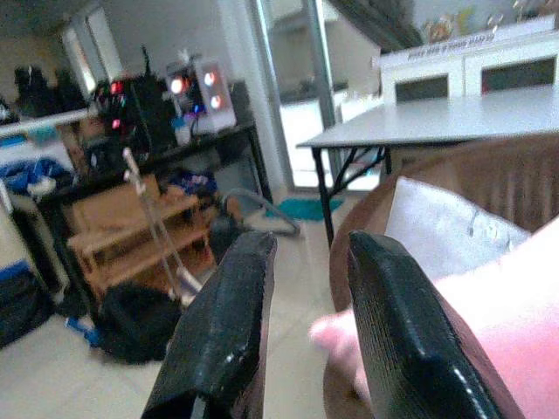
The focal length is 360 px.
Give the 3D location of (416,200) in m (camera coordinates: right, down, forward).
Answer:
(0.262, -0.017, 0.711)

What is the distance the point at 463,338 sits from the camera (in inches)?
2.38

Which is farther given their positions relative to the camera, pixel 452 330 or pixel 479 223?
pixel 479 223

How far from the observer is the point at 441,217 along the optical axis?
0.672m

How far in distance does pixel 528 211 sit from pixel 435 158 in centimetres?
22.4

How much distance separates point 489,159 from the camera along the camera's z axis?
30.98 inches

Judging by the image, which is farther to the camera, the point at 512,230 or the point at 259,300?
the point at 512,230

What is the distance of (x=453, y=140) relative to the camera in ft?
3.065

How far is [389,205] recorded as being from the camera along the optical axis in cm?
77.3

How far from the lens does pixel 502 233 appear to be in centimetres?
67.1

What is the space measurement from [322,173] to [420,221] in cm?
65.6

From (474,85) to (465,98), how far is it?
81mm

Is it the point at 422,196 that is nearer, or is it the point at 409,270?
the point at 409,270

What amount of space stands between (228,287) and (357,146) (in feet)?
3.630

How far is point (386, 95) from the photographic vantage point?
1.624m

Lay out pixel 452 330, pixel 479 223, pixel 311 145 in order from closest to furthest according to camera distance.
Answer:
pixel 452 330
pixel 479 223
pixel 311 145

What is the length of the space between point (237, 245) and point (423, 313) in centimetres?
4.5

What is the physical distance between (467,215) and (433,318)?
694 mm

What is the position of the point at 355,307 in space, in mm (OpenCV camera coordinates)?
(18, 26, 94)

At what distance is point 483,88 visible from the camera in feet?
4.523

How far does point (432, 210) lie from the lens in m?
0.685

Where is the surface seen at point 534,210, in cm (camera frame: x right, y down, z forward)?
(50.5, 0.4, 71.9)

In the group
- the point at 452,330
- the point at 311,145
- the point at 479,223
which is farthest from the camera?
the point at 311,145
